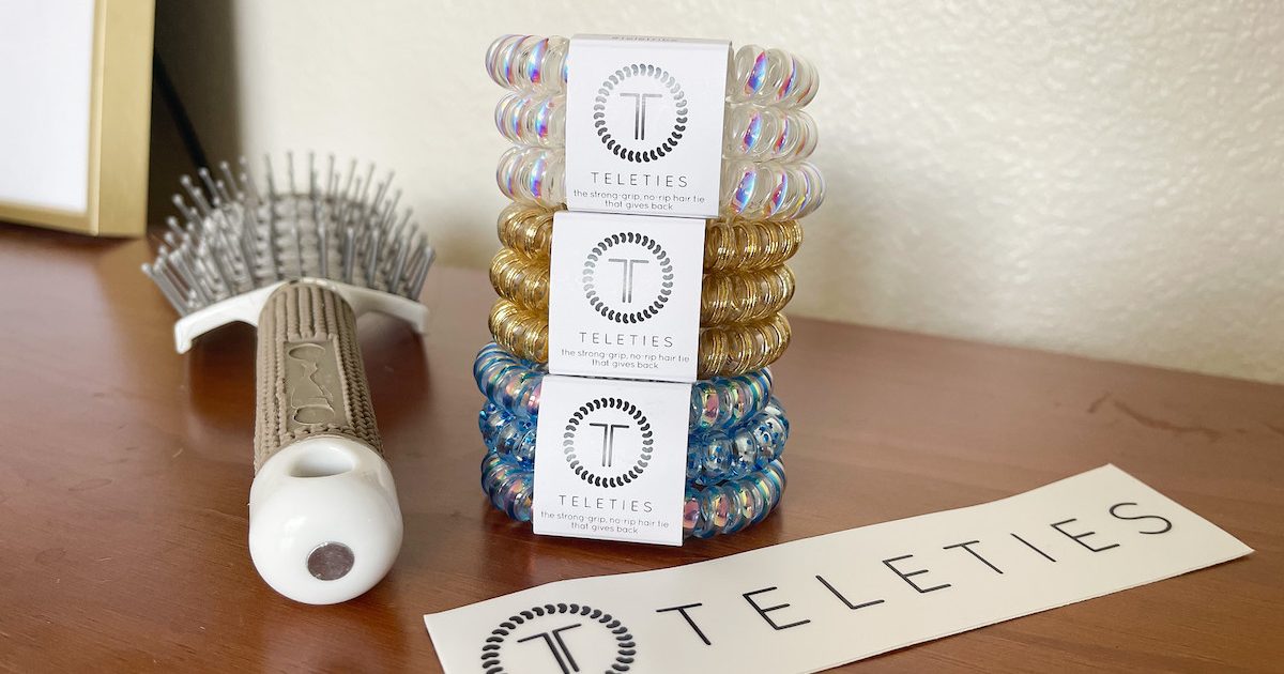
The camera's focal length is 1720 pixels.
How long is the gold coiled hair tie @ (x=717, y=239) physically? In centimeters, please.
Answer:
approx. 5.1 cm
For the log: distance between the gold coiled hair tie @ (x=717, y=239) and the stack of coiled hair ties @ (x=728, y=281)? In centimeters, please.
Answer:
approx. 0.9 cm
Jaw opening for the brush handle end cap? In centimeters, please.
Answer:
approx. 2.6 cm
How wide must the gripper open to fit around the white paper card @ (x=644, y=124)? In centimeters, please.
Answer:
approx. 2.5 cm
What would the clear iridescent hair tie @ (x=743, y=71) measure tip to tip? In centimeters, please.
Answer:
approx. 5.5 cm
